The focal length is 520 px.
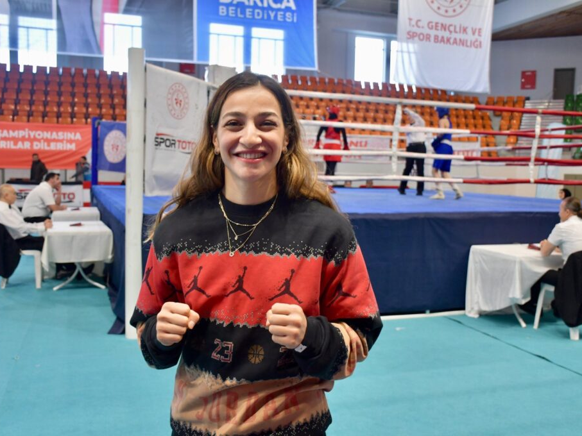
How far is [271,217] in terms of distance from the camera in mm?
1044

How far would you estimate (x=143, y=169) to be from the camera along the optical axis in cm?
353

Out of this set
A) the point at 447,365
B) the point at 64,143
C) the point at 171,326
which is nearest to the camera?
the point at 171,326

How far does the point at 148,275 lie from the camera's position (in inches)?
41.8

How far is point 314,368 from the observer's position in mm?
922

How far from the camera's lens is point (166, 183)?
3.69 m

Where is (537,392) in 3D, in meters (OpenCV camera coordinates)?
(1.37, 0.97, 2.89)

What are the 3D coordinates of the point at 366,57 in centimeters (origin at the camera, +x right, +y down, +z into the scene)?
(230, -488, 1580)

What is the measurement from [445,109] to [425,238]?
2125 millimetres

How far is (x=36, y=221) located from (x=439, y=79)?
17.8ft

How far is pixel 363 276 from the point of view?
1.02m

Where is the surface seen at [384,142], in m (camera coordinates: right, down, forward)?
(2.02, -1.63, 11.24)

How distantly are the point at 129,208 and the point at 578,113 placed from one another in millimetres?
4165

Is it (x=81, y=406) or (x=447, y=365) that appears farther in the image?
(x=447, y=365)

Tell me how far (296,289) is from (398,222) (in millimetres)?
3284

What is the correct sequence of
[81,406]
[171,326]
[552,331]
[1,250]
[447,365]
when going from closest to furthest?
[171,326] < [81,406] < [447,365] < [552,331] < [1,250]

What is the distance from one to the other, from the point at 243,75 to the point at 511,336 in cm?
353

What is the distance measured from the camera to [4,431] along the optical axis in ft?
7.50

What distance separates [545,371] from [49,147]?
10622 millimetres

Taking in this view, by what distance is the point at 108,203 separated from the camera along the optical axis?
17.0 feet

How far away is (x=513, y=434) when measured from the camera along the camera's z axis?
2.40 meters

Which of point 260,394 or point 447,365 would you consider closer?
point 260,394

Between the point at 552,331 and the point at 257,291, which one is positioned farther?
the point at 552,331
